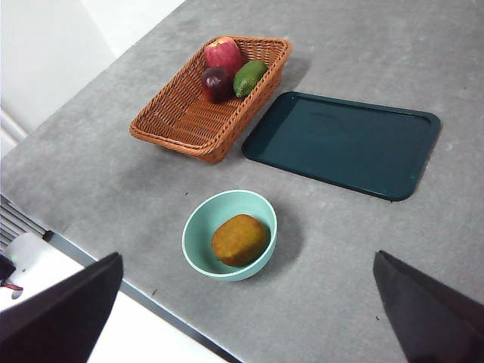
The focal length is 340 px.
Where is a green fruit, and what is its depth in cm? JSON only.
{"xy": [249, 77], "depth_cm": 59.1}
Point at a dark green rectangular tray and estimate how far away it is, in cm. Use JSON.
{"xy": [342, 142], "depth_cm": 51.7}
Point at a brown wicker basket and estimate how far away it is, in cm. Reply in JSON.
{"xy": [200, 113], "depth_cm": 64.5}
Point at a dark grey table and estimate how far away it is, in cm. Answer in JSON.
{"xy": [363, 227], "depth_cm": 42.8}
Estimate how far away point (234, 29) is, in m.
0.83
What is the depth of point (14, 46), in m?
1.20
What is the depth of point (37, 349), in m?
0.08
